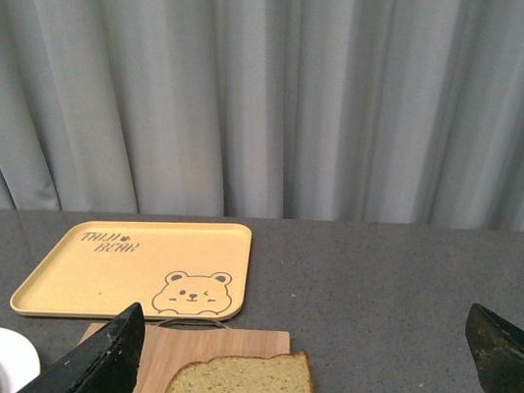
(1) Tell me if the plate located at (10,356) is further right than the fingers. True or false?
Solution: false
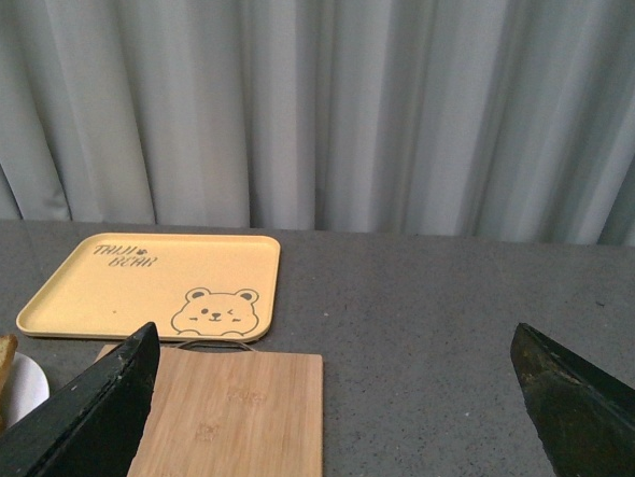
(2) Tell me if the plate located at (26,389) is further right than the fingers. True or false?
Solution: false
